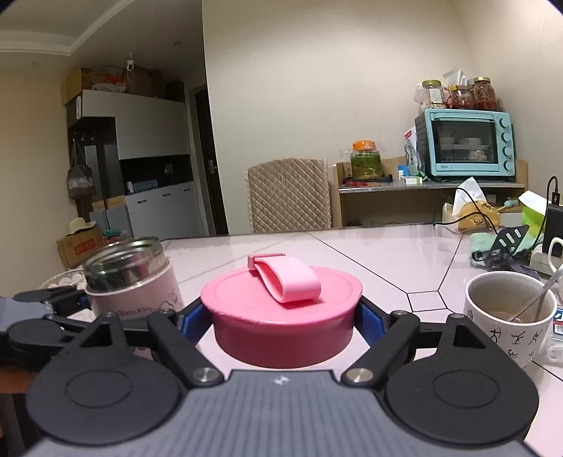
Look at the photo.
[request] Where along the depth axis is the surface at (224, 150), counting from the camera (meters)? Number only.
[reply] 1.43
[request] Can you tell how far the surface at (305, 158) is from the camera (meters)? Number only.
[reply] 1.30
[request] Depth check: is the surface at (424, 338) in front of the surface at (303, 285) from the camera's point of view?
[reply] yes
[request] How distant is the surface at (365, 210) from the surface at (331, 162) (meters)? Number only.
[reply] 0.29
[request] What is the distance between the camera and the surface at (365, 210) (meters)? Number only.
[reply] 1.23
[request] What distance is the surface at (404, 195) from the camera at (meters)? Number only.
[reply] 1.15
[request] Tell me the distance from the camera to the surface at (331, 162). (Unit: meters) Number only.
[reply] 1.26
